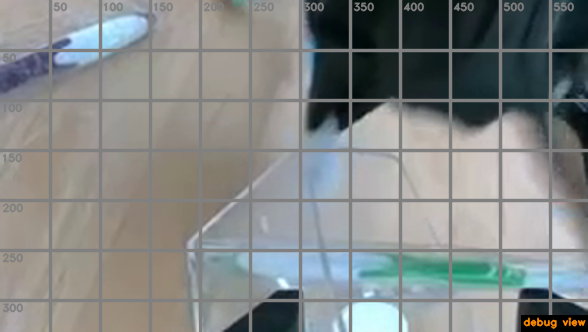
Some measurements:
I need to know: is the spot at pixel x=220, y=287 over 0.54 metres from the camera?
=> No
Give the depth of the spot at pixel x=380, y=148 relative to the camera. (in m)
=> 0.414
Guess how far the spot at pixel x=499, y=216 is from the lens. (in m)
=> 0.461
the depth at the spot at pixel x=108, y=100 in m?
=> 0.304
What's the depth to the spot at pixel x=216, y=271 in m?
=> 0.291
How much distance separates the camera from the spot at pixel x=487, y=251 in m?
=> 0.430
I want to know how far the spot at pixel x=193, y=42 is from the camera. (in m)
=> 0.356
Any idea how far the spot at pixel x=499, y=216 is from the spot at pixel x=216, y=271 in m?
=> 0.239
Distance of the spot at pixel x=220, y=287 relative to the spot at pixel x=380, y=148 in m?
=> 0.160
